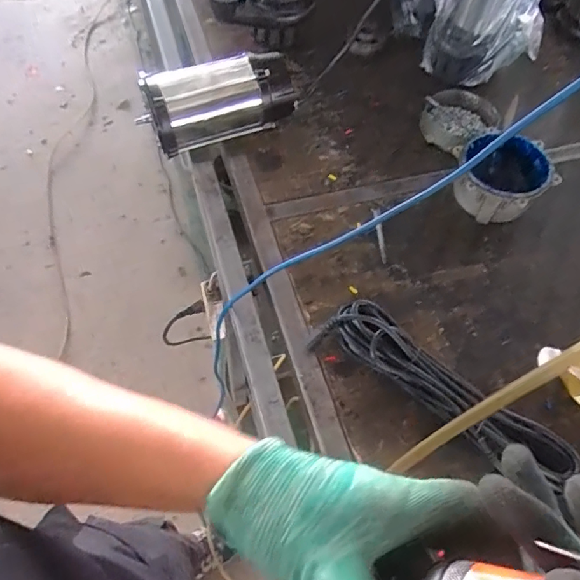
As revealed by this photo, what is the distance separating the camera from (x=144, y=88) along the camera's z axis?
2.691ft

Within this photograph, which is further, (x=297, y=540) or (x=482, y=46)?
(x=482, y=46)

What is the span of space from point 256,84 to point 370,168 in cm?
25.3

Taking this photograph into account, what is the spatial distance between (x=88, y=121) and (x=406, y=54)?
5.276 feet

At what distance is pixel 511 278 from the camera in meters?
0.78

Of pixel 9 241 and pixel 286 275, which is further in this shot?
pixel 9 241

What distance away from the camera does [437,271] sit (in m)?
0.78

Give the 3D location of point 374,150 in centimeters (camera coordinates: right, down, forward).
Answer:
(16.1, -26.7, 90.6)

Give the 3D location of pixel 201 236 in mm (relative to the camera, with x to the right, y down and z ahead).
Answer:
(-318, -194, 1713)

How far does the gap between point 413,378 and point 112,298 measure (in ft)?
4.50

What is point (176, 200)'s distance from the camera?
6.336 feet

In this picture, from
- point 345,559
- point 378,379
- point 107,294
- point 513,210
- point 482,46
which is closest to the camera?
point 345,559

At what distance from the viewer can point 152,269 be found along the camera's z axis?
174.9cm

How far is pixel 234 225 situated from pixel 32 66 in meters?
1.55

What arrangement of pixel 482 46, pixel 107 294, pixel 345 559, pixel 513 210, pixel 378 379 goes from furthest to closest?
pixel 107 294
pixel 482 46
pixel 513 210
pixel 378 379
pixel 345 559

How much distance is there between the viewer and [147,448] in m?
0.28

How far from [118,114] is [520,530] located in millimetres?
2257

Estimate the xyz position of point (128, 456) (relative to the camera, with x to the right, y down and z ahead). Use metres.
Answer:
(-0.099, 0.102, 0.290)

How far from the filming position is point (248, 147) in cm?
90.5

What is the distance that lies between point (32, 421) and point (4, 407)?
0.02m

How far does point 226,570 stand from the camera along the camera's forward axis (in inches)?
47.59

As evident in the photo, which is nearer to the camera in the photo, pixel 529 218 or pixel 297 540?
pixel 297 540

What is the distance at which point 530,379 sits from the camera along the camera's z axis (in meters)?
0.26
